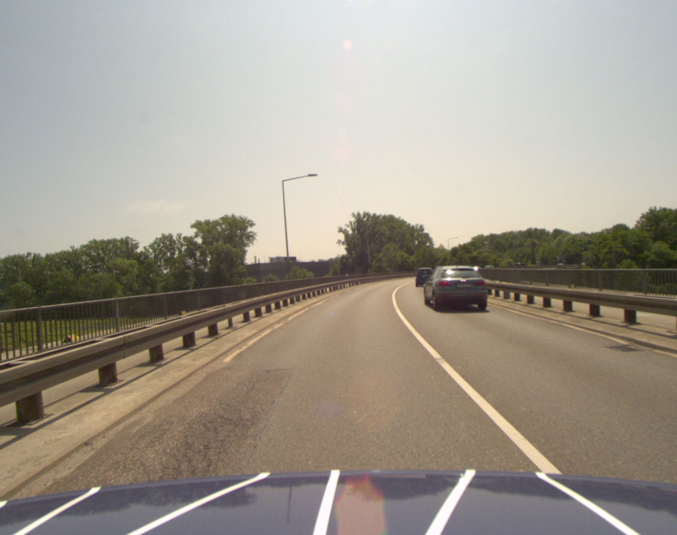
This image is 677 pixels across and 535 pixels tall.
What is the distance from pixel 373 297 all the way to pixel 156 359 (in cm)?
1843

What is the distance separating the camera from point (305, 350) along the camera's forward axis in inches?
327

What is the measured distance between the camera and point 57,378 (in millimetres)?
4005

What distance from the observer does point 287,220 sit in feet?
97.5

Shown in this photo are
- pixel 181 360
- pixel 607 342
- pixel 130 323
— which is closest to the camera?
pixel 181 360

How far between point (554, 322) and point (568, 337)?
1.99 metres

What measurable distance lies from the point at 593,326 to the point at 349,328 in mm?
6096

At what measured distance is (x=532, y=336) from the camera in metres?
9.41

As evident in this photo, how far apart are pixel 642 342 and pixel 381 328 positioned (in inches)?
235

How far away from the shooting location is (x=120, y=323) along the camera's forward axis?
1025 centimetres

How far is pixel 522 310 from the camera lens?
14092mm

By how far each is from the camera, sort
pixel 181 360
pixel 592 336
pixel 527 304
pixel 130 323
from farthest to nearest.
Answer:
pixel 527 304
pixel 130 323
pixel 592 336
pixel 181 360

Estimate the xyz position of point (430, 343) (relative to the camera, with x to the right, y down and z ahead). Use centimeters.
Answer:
(205, 170, 891)

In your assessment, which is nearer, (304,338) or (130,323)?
(304,338)

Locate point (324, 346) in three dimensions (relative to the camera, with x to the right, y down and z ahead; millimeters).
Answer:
(-296, 1713, 8709)

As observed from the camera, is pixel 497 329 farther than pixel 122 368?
Yes

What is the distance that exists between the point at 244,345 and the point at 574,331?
7842mm

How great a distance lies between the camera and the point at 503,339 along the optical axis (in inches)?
365

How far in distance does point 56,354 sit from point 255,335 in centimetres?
414

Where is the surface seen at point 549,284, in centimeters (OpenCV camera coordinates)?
(993, 78, 1888)

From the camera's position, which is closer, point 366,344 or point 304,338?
point 366,344

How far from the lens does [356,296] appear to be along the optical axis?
89.1 feet

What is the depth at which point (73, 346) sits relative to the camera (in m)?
8.53
